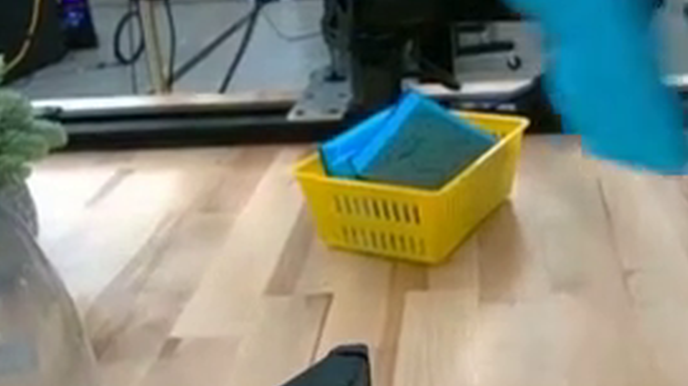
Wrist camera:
I want to know how far the point at column 379, row 72 is from the camera. Use cm. No need to be exact.
76 centimeters
How far does the point at column 252, row 163 lie from the point of view of this shot, in cm? No need to be exact.
74 centimeters
The point at column 196, row 118 is how far from the point at column 252, row 163, in cm? No need to be exact.
13 centimeters
